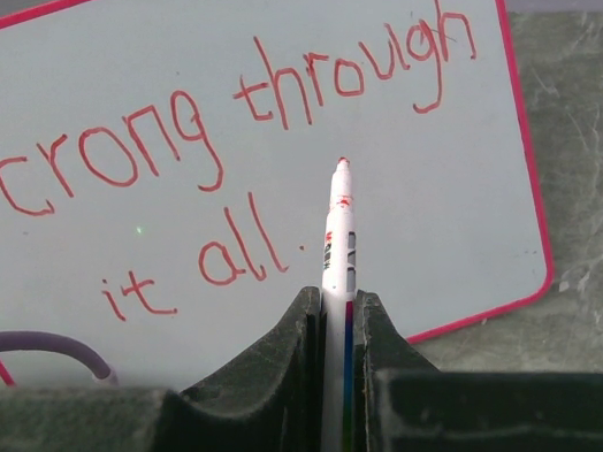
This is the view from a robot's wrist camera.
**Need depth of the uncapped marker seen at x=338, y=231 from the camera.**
about 16.0cm

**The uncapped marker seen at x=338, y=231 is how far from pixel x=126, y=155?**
about 22.8cm

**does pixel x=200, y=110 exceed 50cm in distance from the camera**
no

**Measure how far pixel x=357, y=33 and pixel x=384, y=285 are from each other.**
about 17.8cm

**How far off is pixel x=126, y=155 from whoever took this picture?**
about 34.4cm

